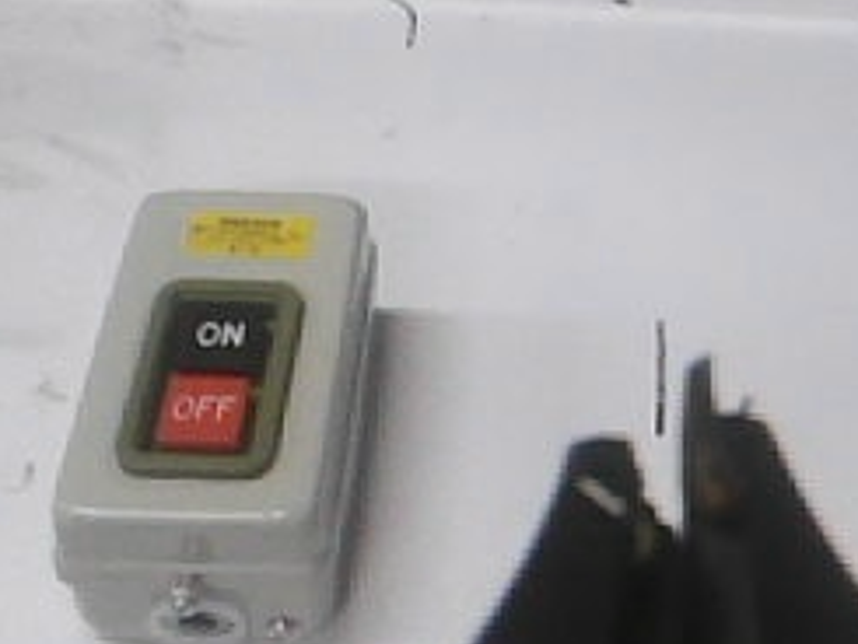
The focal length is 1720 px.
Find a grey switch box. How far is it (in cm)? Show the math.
Location: (208, 481)
Endpoints: (82, 402), (357, 433)
Size in pixels = √((357 - 82)² + (433 - 402)²) = 277 px
Real size ≈ 5.9 cm
Distance from the camera = focal length · real size / size in pixels = 1720 · 5.9 / 277 = 36.6 cm
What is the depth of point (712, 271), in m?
0.478
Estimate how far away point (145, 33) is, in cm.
53.5
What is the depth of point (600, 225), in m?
0.488
